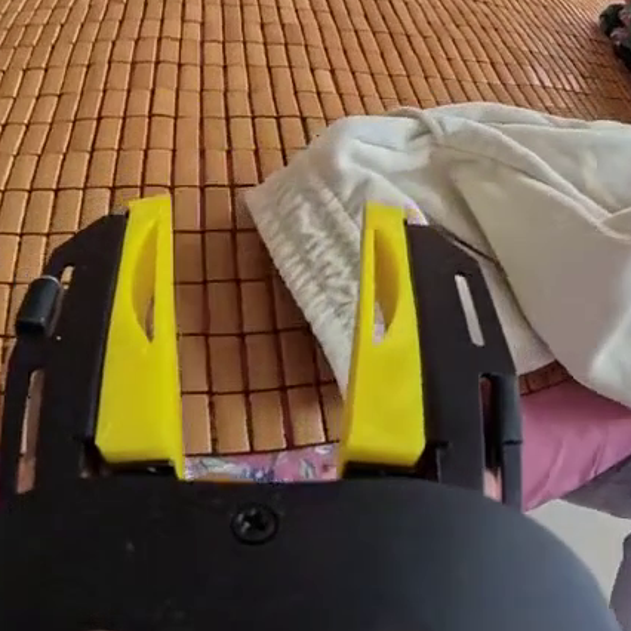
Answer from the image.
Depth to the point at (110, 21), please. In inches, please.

Looks like 15.7 in.

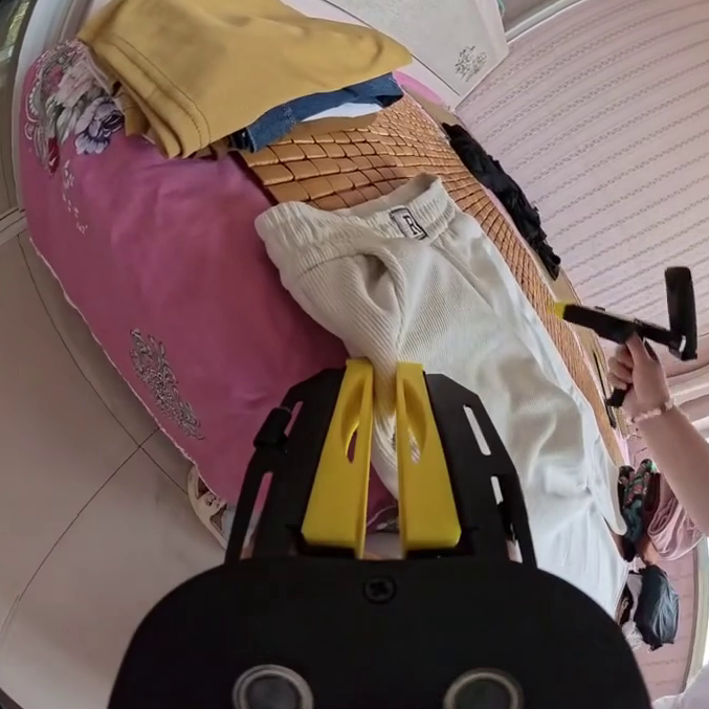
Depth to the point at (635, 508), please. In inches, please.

Looks like 27.8 in.

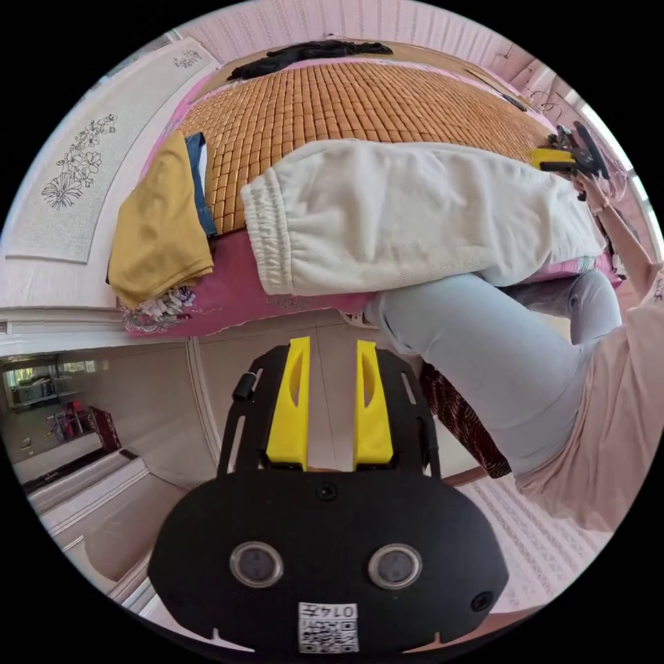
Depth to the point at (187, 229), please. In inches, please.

Looks like 9.6 in.

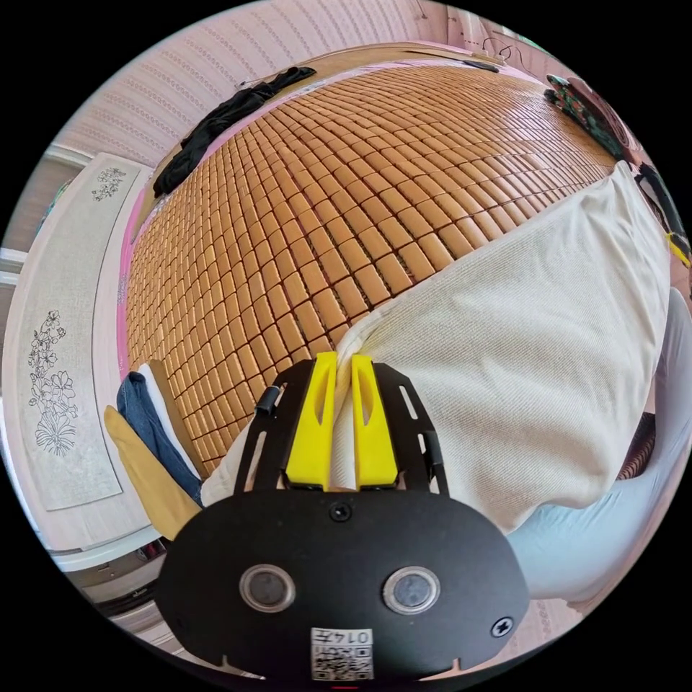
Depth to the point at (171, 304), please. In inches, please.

Looks like 12.6 in.

